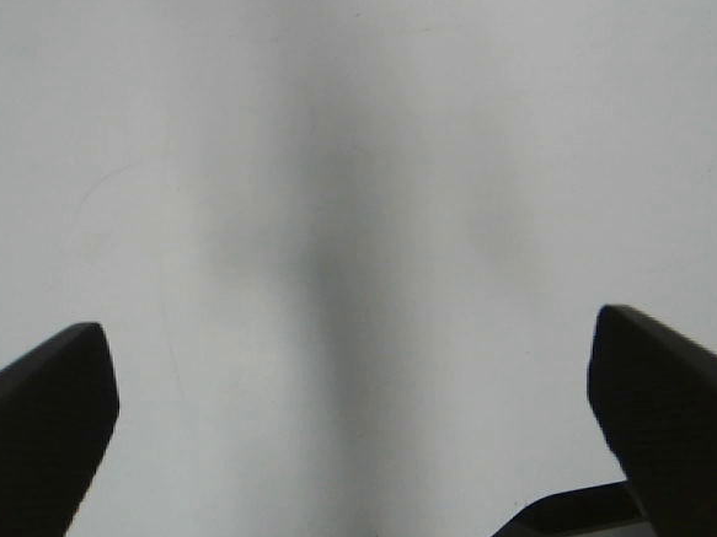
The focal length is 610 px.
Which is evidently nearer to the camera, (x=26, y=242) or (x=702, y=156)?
(x=26, y=242)

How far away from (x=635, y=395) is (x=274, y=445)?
0.814ft

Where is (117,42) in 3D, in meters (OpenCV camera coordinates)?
(-0.120, -0.113, 0.301)

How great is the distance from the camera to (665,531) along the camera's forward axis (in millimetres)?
102

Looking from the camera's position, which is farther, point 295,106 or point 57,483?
point 295,106

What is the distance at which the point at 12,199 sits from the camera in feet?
0.99

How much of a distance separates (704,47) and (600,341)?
289mm

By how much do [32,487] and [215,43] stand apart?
0.848 feet

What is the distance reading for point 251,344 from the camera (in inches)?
12.62

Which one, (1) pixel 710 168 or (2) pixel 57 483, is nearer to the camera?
(2) pixel 57 483

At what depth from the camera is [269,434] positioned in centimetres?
32.6

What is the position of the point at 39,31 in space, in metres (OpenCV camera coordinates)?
(-0.157, -0.117, 0.296)

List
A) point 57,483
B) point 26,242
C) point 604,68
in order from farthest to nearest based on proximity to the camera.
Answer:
1. point 604,68
2. point 26,242
3. point 57,483

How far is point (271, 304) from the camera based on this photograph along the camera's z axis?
12.59 inches

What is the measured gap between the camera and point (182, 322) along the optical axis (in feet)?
1.04

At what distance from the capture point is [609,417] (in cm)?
11.8

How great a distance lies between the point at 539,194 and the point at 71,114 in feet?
0.80

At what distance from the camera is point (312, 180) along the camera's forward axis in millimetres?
316

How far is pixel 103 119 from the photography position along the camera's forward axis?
11.93 inches

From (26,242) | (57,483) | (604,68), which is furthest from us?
(604,68)

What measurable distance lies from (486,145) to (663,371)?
0.24m

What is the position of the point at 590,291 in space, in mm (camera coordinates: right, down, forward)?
(128, 13, 337)

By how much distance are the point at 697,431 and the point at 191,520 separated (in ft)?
0.96
